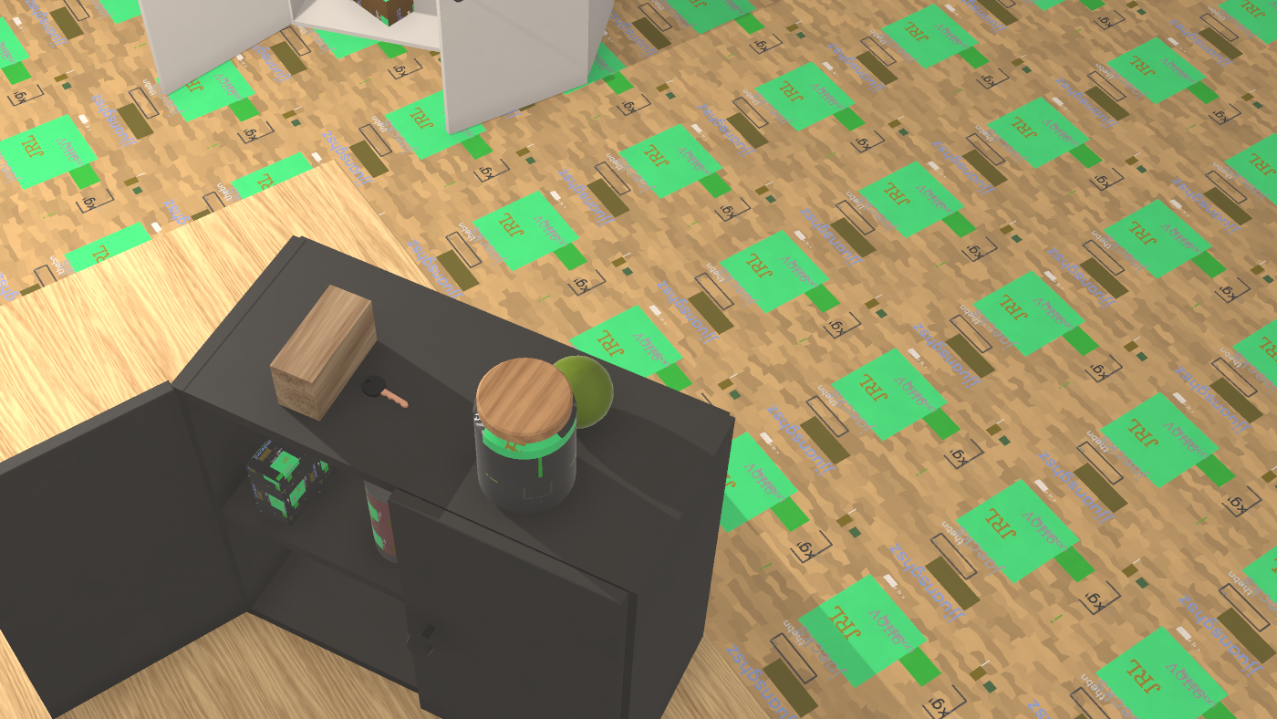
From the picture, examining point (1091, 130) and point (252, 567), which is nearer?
point (252, 567)

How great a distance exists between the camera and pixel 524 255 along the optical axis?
3.068 meters

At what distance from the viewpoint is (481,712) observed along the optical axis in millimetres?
1746

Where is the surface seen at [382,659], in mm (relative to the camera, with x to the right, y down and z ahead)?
(-285, 334, 1839)

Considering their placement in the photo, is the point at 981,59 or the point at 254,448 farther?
the point at 981,59

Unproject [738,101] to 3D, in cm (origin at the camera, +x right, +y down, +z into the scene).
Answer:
(20.2, -52.0, 333.2)

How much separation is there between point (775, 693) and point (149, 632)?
1090 mm

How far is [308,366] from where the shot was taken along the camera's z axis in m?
1.481

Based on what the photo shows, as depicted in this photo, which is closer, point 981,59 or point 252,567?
point 252,567

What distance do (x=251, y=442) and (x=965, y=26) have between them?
2236 mm

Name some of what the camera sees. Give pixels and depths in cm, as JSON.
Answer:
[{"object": "key", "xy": [379, 390], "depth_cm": 153.7}]

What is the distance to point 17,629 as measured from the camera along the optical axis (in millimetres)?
1643

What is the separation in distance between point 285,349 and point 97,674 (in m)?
0.529

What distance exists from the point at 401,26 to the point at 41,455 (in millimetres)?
2076

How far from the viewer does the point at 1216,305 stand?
3.058m

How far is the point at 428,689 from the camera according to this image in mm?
1766

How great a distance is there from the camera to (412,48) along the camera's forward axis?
338.9cm

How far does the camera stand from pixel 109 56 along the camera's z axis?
3.343 meters
